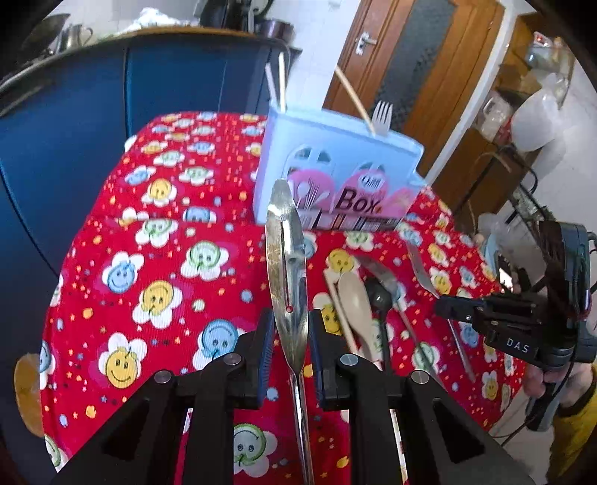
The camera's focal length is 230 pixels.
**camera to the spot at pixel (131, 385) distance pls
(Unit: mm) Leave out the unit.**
104

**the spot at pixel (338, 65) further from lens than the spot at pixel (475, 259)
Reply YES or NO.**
YES

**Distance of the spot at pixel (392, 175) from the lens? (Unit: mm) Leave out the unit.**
207

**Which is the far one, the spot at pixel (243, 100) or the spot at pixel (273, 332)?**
spot at pixel (243, 100)

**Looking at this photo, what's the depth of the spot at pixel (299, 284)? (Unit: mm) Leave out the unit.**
117

